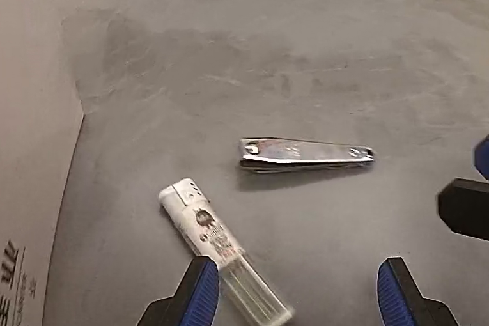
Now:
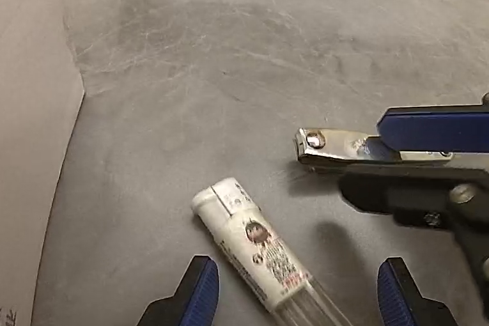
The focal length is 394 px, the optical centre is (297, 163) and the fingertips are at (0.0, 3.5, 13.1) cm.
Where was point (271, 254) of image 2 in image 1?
[214, 233]
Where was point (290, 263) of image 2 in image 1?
[228, 240]
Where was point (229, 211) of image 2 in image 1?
[184, 202]
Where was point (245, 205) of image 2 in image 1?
[196, 198]
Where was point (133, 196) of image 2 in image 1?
[116, 192]
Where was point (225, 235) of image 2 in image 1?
[181, 220]
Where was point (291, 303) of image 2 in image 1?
[227, 273]
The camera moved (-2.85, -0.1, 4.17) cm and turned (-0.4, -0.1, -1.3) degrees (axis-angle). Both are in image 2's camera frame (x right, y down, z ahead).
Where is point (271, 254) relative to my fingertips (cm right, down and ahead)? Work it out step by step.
Same point in image 1: (214, 233)
Lens distortion: small
With the camera's turn undone = (214, 233) rotated by (0.4, 0.1, 1.3) degrees = (213, 228)
Parallax in x = 213 - 271 = -58 px
Pixels from centre = 213 - 297 = -84 px
Depth = (focal length · move right - pixels from centre · move ahead) / parallax = (394 · (-2.85) - (-84) · 4.17) / (-58) = (-1122.9 - (-350.28)) / (-58) = -772.62 / (-58) = 13.3 cm
Right of the camera = (x - centre x) · depth / focal length = (271 - 297) · 13.3 / 394 = -0.9 cm
Down from the camera = (y - centre y) · depth / focal length = (254 - 163) · 13.3 / 394 = 3.1 cm
From the fingertips = (right, down, depth) - fingertips = (-0.9, 3.1, 13.3) - (0.0, 3.5, 13.1) = (-0.9, -0.4, 0.2) cm
Would closing now pinch that exact spot? yes
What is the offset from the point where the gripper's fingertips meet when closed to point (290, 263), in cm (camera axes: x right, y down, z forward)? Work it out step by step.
Same point in image 1: (228, 240)
Lens distortion: small
With the camera's turn undone = (228, 240) rotated by (0.4, 0.1, 1.3) degrees = (227, 236)
Parallax in x = 227 - 290 = -63 px
Pixels from centre = 227 - 297 = -70 px
Depth = (focal length · move right - pixels from centre · move ahead) / parallax = (394 · (-2.85) - (-70) · 4.17) / (-63) = (-1122.9 - (-291.9)) / (-63) = -831 / (-63) = 13.2 cm
Right of the camera = (x - centre x) · depth / focal length = (290 - 297) · 13.2 / 394 = -0.2 cm
Down from the camera = (y - centre y) · depth / focal length = (263 - 163) · 13.2 / 394 = 3.4 cm
From the fingertips = (right, down, depth) - fingertips = (-0.2, 3.4, 13.2) - (0.0, 3.5, 13.1) = (-0.2, -0.1, 0.1) cm
Would closing now pinch that exact spot? yes
